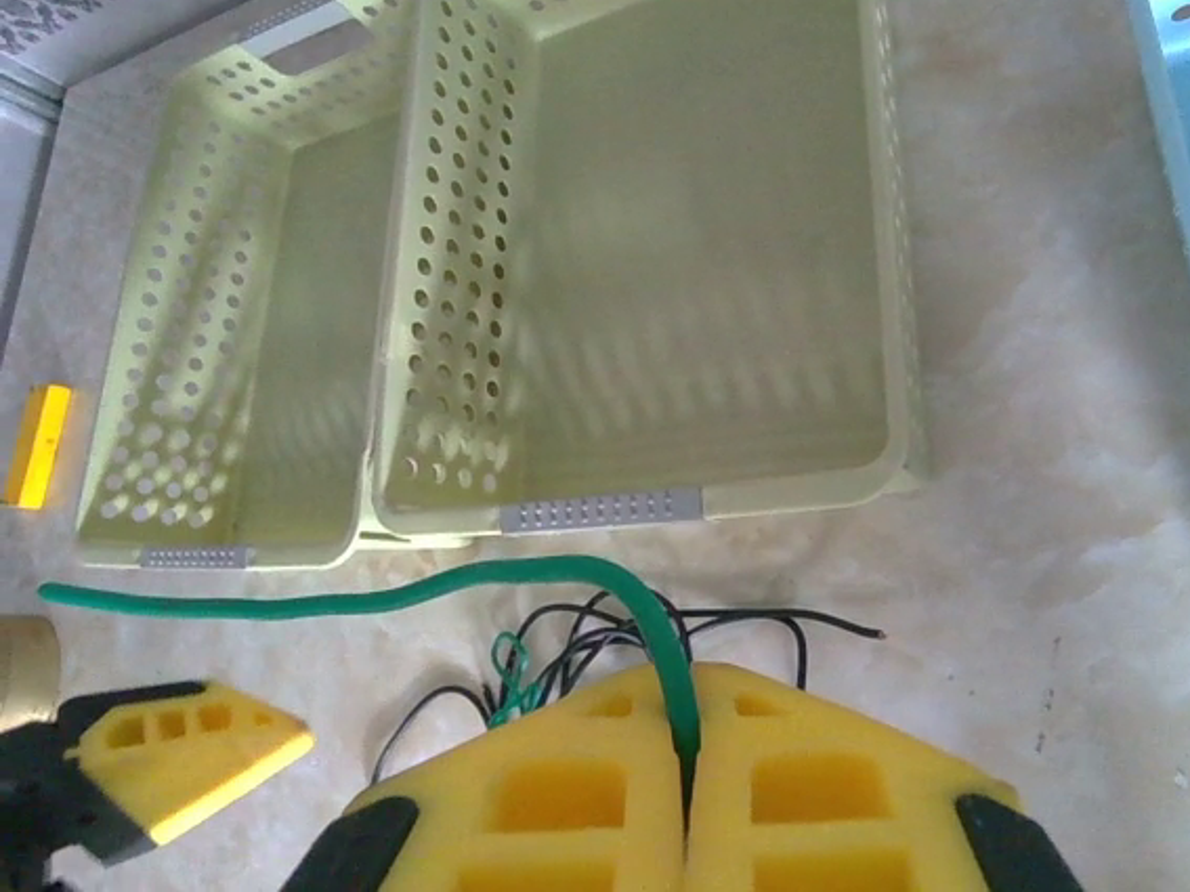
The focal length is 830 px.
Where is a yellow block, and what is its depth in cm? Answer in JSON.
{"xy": [49, 399], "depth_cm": 60.3}
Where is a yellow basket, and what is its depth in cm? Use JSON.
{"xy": [641, 288], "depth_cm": 38.6}
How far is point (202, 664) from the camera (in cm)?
47.5
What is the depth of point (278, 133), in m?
0.53
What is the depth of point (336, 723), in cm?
41.6
